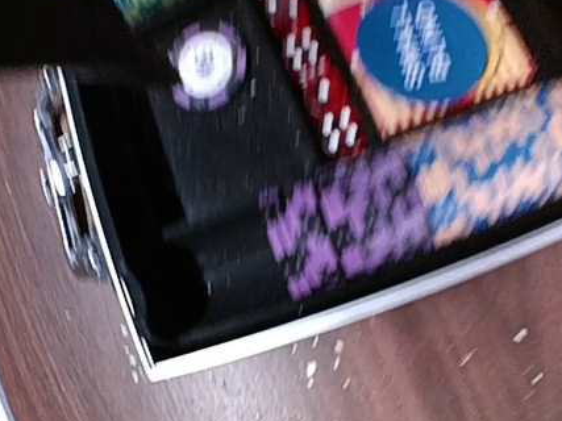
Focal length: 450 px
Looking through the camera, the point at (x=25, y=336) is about 0.216 m away.
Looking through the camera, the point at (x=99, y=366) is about 0.204 m away.
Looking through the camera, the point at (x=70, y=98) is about 0.180 m away.
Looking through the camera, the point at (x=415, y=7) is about 0.152 m away.
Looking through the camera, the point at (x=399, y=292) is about 0.145 m away.
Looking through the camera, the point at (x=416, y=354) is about 0.174 m away.
